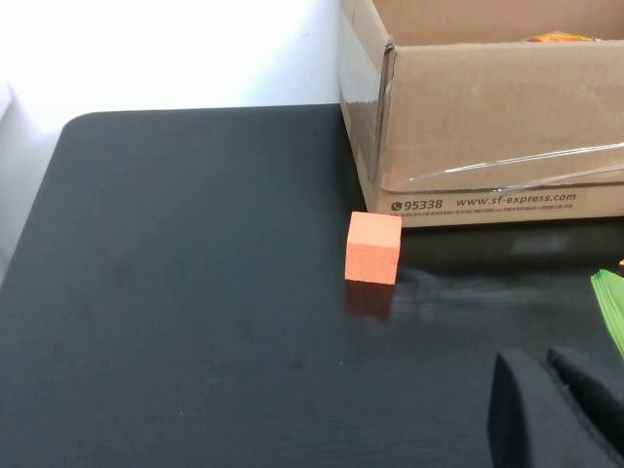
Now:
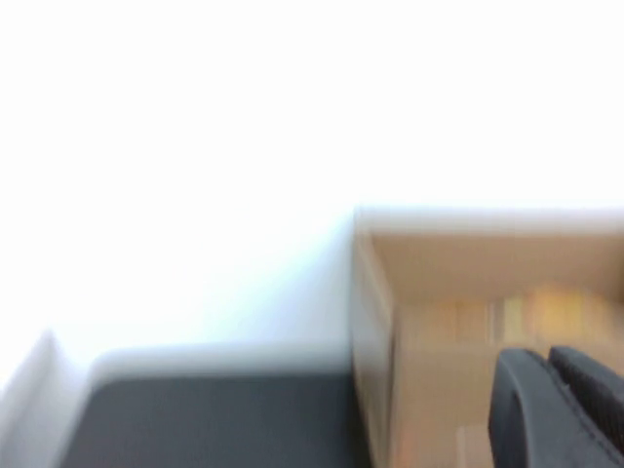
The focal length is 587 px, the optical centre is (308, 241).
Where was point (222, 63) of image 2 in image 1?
out of view
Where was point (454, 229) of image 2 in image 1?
out of view
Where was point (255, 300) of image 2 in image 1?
[233, 33]
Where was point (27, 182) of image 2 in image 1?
out of view
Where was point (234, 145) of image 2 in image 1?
out of view
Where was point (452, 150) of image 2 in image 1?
out of view
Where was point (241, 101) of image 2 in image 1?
out of view
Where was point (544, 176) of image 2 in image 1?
out of view
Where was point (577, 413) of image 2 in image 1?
on the gripper
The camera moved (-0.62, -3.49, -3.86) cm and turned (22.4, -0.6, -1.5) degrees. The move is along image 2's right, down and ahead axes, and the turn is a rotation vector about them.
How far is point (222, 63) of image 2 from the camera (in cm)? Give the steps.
Match in image 1: out of view, so can't triangulate
Depth by eye ≈ 56.7 cm
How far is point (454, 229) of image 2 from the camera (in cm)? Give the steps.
Match in image 1: out of view, so can't triangulate
Depth by eye ≈ 63.5 cm
